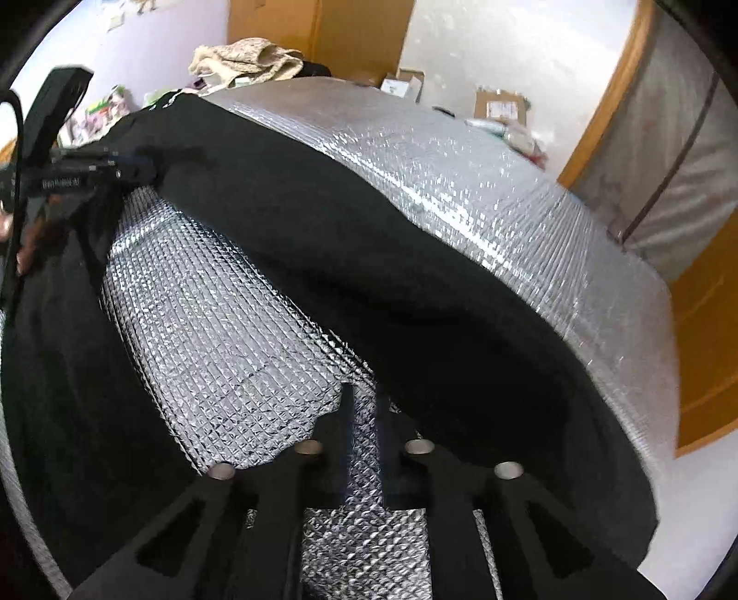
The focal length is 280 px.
Estimate the distance from the camera to the point at (361, 372). In centimetres, please. Roughly is fine. Say it as you would aloud.

Fifteen centimetres

Depth estimate for the point at (233, 318), please. In centimetres, please. Roughly is fine. Say it as you would aloud.

Sixteen centimetres

What is the distance between the camera and the point at (231, 484)? In centimetres, please. Roughly is fine. Say it as you would aloud.

Six centimetres

Guess how far the point at (401, 297) is from the lens. In centimetres, please. Roughly is fine. Say it as you would aloud.

Seventeen centimetres

What depth would a depth sensor at the camera report for the point at (305, 96)? In centimetres, please. Roughly is fine. Say it as you would aloud.

Forty centimetres

Along the viewing direction, how far away is the point at (389, 361)? In centimetres, please. Roughly is fine. Say it as you would aloud.

Sixteen centimetres

How much distance separates the camera from the point at (148, 228)? In centimetres, please. Roughly is fine. Say it as you would aloud.

Nineteen centimetres

